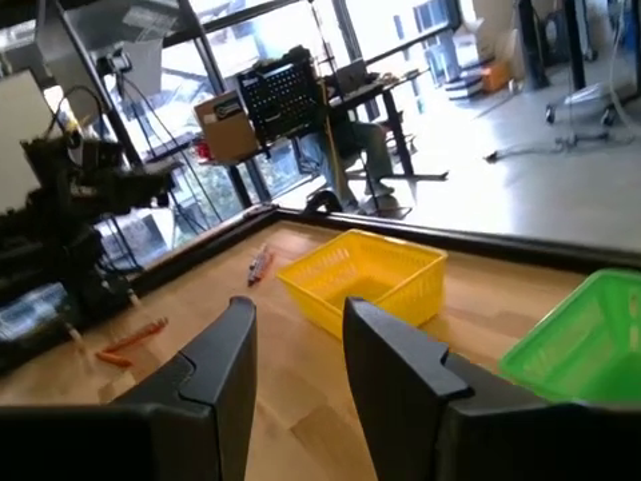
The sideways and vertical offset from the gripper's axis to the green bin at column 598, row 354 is 203 mm to the right and 110 mm down.
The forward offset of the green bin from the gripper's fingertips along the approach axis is 136 mm.
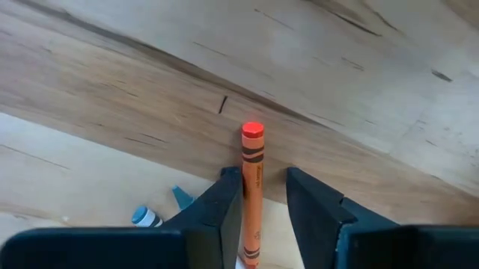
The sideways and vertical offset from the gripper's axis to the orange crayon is 7 mm to the left and 26 mm up.
